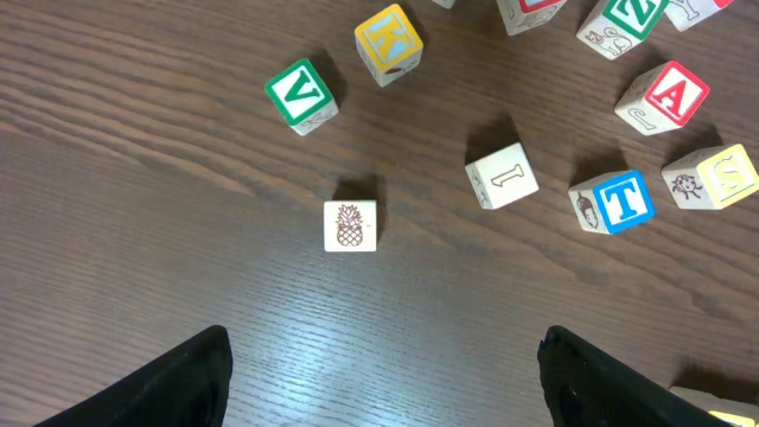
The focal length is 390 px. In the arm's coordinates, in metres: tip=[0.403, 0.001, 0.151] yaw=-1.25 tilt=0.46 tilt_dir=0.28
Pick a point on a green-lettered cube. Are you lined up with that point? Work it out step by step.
Green-lettered cube: pixel (301, 96)
Going straight down, the gripper lands at: (375, 264)
Error right in the picture ≈ -0.042 m
Error up in the picture ≈ 0.101 m
Picture right, in the arm's axes = (cos(yaw), sin(yaw)) = (cos(-1.25), sin(-1.25)) = (0.315, -0.949)
Picture up, in the arm's axes = (-sin(yaw), cos(yaw)) = (0.949, 0.315)
Move = error right × picture right + error up × picture up = -0.042 × (0.315, -0.949) + 0.101 × (0.949, 0.315) = (0.083, 0.072) m
Goal = tip + move = (0.403, 0.001) + (0.083, 0.072) = (0.486, 0.073) m
Length of the move = √(0.083² + 0.072²) = 0.110 m
Lined up (within 0.02 m)? 0.110 ≥ 0.02, so no
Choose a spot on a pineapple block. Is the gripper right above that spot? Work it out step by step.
Pineapple block: pixel (351, 214)
Going straight down, the gripper lands at: (375, 264)
Error right in the picture ≈ -0.014 m
Error up in the picture ≈ 0.033 m
Picture right, in the arm's axes = (cos(yaw), sin(yaw)) = (cos(-1.25), sin(-1.25)) = (0.315, -0.949)
Picture up, in the arm's axes = (-sin(yaw), cos(yaw)) = (0.949, 0.315)
Move = error right × picture right + error up × picture up = -0.014 × (0.315, -0.949) + 0.033 × (0.949, 0.315) = (0.027, 0.024) m
Goal = tip + move = (0.403, 0.001) + (0.027, 0.024) = (0.430, 0.025) m
Length of the move = √(0.027² + 0.024²) = 0.036 m
Lined up (within 0.02 m)? 0.036 ≥ 0.02, so no
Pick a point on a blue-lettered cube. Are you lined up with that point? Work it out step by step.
Blue-lettered cube: pixel (612, 203)
Going straight down, the gripper lands at: (375, 264)
Error right in the picture ≈ 0.138 m
Error up in the picture ≈ 0.041 m
Picture right, in the arm's axes = (cos(yaw), sin(yaw)) = (cos(-1.25), sin(-1.25)) = (0.315, -0.949)
Picture up, in the arm's axes = (-sin(yaw), cos(yaw)) = (0.949, 0.315)
Move = error right × picture right + error up × picture up = 0.138 × (0.315, -0.949) + 0.041 × (0.949, 0.315) = (0.082, -0.118) m
Goal = tip + move = (0.403, 0.001) + (0.082, -0.118) = (0.485, -0.117) m
Length of the move = √(0.082² + (-0.118)²) = 0.144 m
Lined up (within 0.02 m)? 0.144 ≥ 0.02, so no
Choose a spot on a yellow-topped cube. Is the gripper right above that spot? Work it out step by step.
Yellow-topped cube: pixel (388, 42)
Going straight down, the gripper lands at: (375, 264)
Error right in the picture ≈ 0.007 m
Error up in the picture ≈ 0.132 m
Picture right, in the arm's axes = (cos(yaw), sin(yaw)) = (cos(-1.25), sin(-1.25)) = (0.315, -0.949)
Picture up, in the arm's axes = (-sin(yaw), cos(yaw)) = (0.949, 0.315)
Move = error right × picture right + error up × picture up = 0.007 × (0.315, -0.949) + 0.132 × (0.949, 0.315) = (0.127, 0.035) m
Goal = tip + move = (0.403, 0.001) + (0.127, 0.035) = (0.530, 0.036) m
Length of the move = √(0.127² + 0.035²) = 0.132 m
Lined up (within 0.02 m)? 0.132 ≥ 0.02, so no
